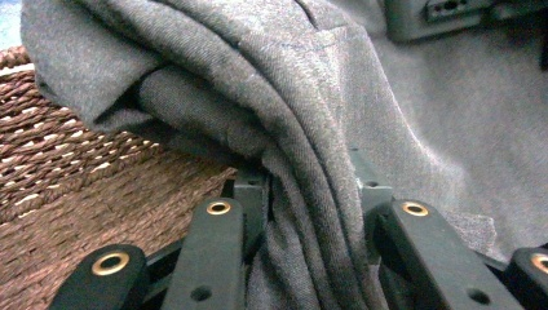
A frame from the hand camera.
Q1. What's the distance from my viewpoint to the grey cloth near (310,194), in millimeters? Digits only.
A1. 75

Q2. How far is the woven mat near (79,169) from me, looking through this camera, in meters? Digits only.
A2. 0.209

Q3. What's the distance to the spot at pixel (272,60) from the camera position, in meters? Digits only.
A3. 0.069

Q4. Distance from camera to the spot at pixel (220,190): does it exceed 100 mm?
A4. Yes.

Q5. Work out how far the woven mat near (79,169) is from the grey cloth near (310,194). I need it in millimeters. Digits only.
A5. 206

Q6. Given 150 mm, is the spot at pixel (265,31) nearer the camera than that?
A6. Yes.

